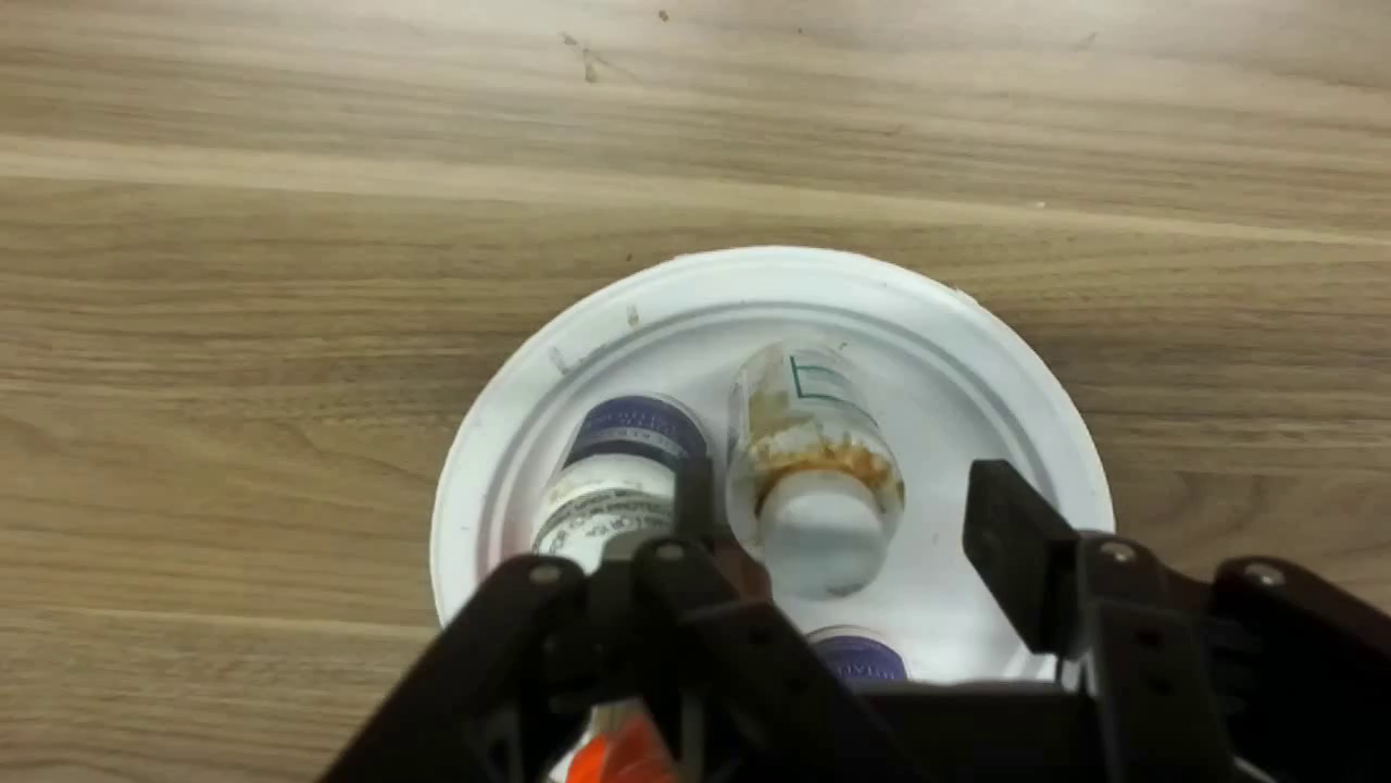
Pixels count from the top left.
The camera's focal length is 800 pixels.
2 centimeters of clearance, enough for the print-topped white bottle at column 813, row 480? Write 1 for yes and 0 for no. 0
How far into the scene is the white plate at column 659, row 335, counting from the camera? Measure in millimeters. 239 millimeters
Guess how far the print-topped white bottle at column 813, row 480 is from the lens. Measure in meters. 0.171 meters
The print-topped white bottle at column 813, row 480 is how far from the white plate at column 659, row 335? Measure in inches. 3.3 inches
